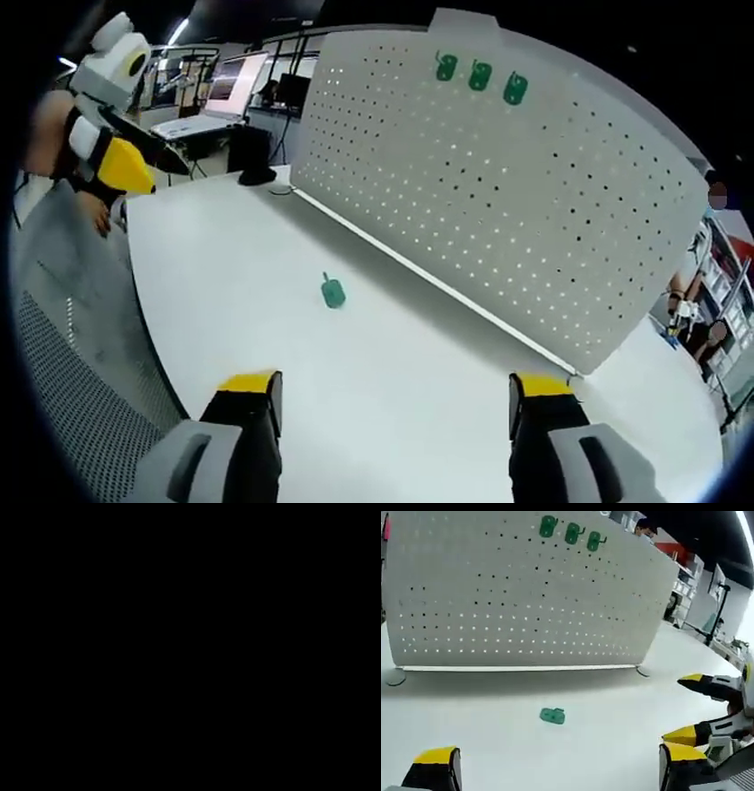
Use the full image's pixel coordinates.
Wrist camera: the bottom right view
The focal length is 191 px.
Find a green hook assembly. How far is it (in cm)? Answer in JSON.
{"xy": [553, 716], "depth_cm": 32.7}
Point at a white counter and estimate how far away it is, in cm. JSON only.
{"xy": [476, 743], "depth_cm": 24.5}
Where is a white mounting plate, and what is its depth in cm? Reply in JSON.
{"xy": [494, 591], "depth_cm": 32.0}
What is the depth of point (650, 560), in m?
0.40
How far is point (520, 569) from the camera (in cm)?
31.6
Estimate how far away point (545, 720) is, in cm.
32.4
